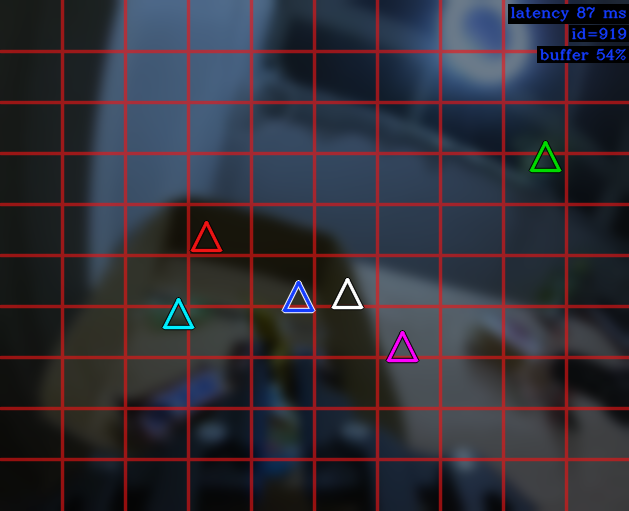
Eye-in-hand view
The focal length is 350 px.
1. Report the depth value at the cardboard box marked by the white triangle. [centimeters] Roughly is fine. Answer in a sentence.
In this image, the depth of the cardboard box marked by the white triangle is roughly 29 centimetres.
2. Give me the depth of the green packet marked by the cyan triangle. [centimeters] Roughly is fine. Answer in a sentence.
In this image, the depth of the green packet marked by the cyan triangle is roughly 26 centimetres.
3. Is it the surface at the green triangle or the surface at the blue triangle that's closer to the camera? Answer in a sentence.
Of the surface at the green triangle and the surface at the blue triangle, the one in front from the camera's view is the surface at the blue triangle.
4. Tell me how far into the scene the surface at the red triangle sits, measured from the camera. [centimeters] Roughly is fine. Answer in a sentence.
The camera depth at the surface at the red triangle is 33 centimetres.
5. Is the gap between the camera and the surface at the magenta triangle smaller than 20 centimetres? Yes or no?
No.
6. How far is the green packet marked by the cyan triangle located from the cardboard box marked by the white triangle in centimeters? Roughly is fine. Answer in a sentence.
From the green packet marked by the cyan triangle to the cardboard box marked by the white triangle it is 14 centimetres.
